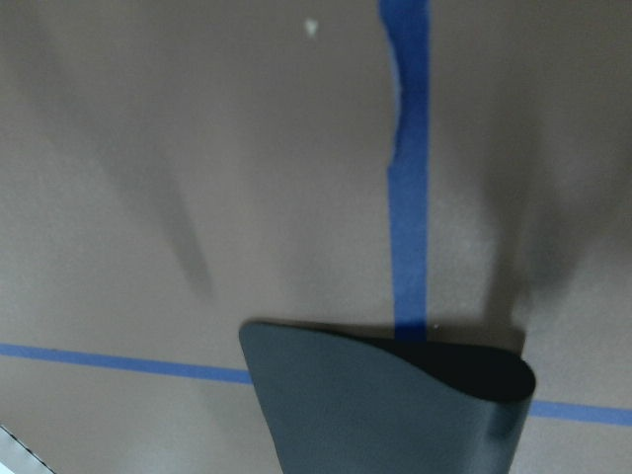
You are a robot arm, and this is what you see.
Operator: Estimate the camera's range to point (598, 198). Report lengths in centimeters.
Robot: 11.4 centimeters
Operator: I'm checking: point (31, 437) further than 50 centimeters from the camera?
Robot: No
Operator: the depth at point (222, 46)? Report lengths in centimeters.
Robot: 10.7 centimeters
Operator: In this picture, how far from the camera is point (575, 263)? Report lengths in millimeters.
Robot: 128 millimeters
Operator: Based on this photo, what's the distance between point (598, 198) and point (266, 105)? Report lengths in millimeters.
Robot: 87 millimeters
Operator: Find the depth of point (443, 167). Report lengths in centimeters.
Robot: 11.7 centimeters
